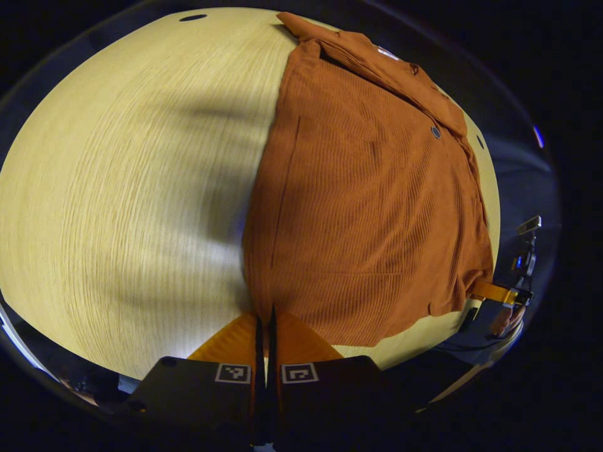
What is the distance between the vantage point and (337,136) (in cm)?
15.6

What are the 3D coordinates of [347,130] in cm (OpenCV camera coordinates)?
(4.4, -9.7, 15.9)

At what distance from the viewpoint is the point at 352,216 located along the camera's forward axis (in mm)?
162

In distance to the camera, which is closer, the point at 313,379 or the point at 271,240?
the point at 313,379

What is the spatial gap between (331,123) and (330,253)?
0.125 meters

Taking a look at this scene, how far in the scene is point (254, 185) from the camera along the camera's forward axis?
0.448ft

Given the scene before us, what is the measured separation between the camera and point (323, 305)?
0.519 feet

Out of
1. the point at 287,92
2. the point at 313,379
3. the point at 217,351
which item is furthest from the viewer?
the point at 287,92

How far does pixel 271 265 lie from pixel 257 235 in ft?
0.089

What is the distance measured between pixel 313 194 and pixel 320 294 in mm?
91

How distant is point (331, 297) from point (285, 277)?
0.048m

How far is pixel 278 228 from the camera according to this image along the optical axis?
0.144 m

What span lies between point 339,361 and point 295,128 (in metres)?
0.174

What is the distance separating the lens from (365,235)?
0.168 m

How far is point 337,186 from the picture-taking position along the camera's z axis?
15.5 cm

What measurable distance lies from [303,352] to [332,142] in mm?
170

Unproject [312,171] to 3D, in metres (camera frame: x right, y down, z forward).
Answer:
(0.009, -0.048, 0.149)

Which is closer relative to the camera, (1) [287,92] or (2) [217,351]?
(2) [217,351]

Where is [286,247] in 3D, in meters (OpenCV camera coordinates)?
(-0.011, 0.018, 0.146)

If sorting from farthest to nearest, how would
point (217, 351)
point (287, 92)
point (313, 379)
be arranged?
1. point (287, 92)
2. point (217, 351)
3. point (313, 379)

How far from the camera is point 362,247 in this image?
0.168 meters

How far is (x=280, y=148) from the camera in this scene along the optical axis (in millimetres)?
141

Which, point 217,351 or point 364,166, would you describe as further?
point 364,166
